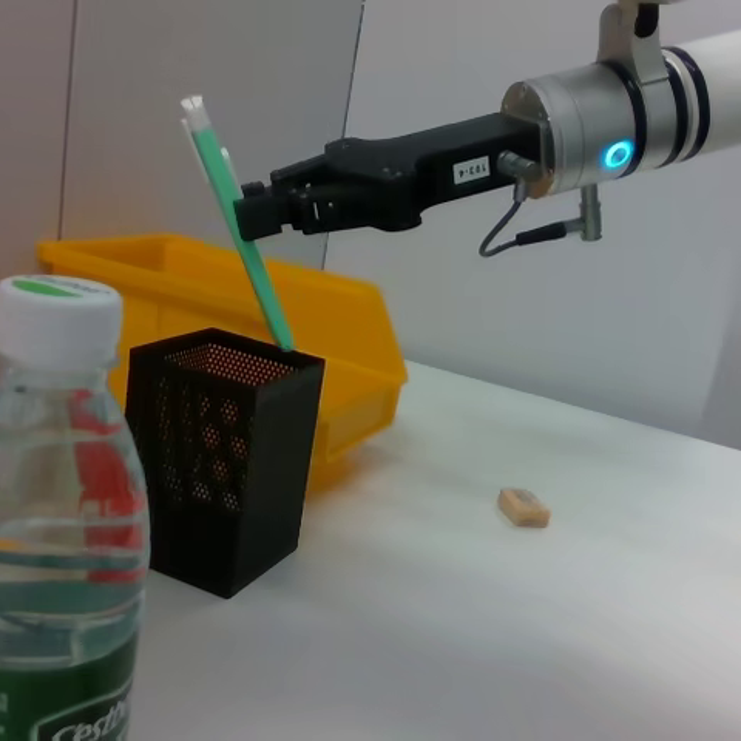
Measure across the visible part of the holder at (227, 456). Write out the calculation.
Real size ≈ 13.3 cm
Edge pixels: (192, 585), (232, 333)
Size in pixels = √((232 - 192)² + (585 - 333)²) = 255 px
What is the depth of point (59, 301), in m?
0.232
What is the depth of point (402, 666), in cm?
42.1
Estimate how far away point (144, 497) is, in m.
0.270
